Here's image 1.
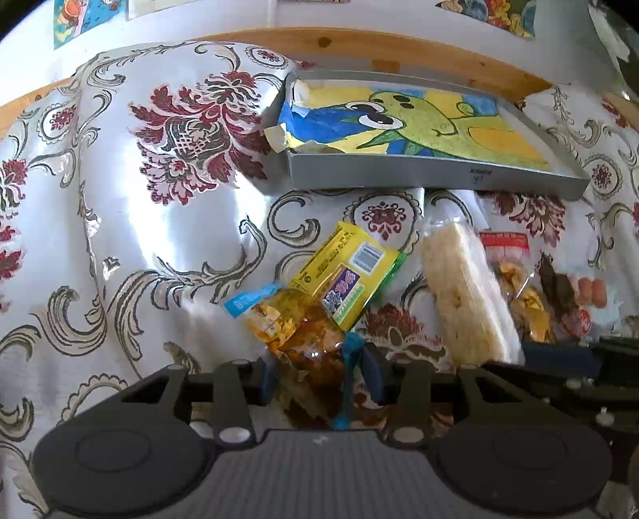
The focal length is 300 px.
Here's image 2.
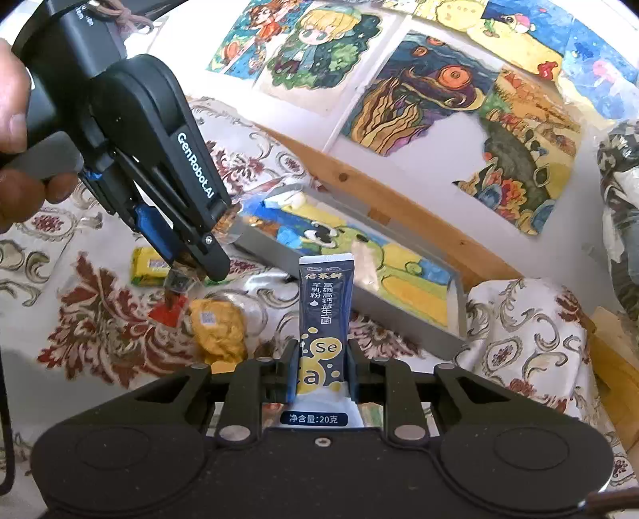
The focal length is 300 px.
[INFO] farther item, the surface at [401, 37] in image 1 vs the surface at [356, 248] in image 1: surface at [401, 37] in image 1
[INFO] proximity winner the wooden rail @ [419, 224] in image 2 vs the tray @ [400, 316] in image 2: tray
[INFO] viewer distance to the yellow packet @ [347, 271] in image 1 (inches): 8
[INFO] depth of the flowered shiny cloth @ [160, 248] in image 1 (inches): 7
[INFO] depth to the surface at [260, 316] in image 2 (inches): 12
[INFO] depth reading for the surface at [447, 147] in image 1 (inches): 11
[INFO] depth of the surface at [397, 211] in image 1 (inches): 9
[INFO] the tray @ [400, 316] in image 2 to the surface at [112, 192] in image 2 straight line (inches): 12
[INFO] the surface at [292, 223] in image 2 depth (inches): 19
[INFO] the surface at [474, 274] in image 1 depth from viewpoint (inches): 5
